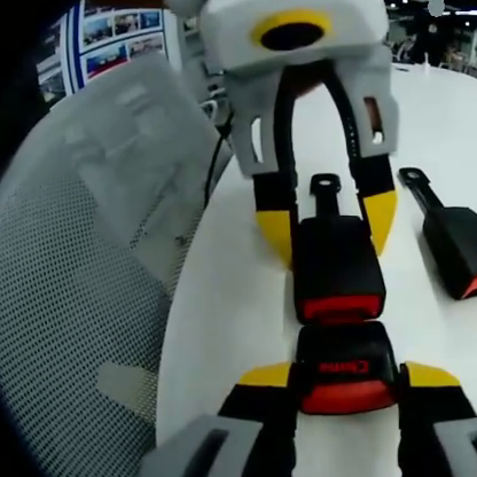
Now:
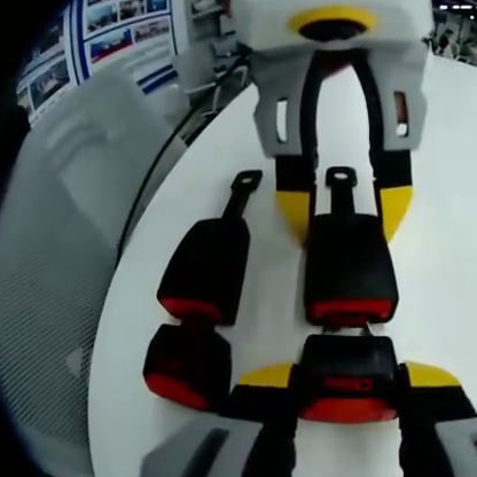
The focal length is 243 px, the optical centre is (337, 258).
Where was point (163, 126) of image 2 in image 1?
[208, 127]
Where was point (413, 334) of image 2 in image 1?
out of view
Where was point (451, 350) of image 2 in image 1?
out of view
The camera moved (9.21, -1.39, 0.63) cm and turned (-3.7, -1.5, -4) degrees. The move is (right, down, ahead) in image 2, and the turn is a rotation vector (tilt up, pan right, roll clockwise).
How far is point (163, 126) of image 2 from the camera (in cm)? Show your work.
Same point in image 1: (208, 127)
Lens distortion: too large to triangulate
Depth: about 22.9 cm
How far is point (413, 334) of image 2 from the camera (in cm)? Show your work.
Same point in image 1: out of view, so can't triangulate
Depth: about 14.5 cm
